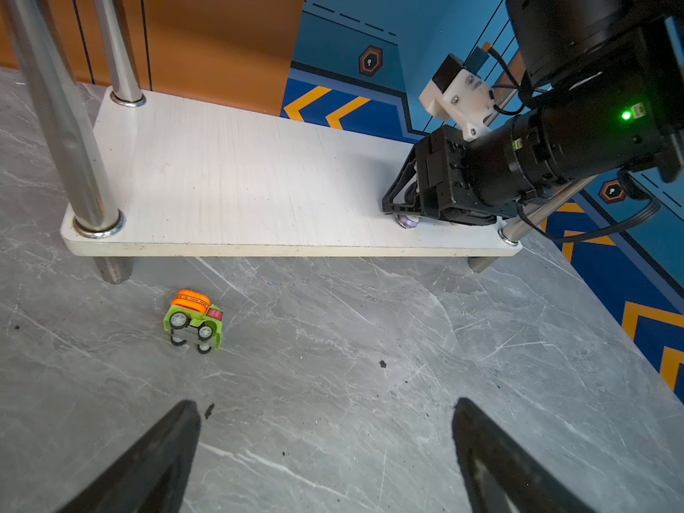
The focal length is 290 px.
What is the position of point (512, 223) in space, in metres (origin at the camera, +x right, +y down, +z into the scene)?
(0.225, -0.041, 0.396)

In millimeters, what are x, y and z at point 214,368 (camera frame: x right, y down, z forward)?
(-108, 88, 238)

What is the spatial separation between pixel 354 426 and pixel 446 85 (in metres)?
0.302

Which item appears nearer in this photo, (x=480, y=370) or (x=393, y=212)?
(x=393, y=212)

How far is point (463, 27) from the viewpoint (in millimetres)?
501

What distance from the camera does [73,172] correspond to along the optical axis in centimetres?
15.8

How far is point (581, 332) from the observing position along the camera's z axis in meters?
0.467

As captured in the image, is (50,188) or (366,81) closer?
(50,188)

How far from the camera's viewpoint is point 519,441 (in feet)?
1.034

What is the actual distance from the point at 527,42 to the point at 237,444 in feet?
1.090

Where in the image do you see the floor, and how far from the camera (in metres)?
[369, 332], 0.317 metres

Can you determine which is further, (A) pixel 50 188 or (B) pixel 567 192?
(B) pixel 567 192

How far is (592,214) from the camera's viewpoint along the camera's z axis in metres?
0.627

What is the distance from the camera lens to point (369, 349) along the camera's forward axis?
30.5 centimetres

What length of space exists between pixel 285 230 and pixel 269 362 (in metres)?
0.113

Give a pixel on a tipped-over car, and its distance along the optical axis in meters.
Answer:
[193, 322], 0.225 meters

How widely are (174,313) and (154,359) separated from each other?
0.038m

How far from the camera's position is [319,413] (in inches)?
9.92

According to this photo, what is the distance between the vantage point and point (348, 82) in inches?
20.09
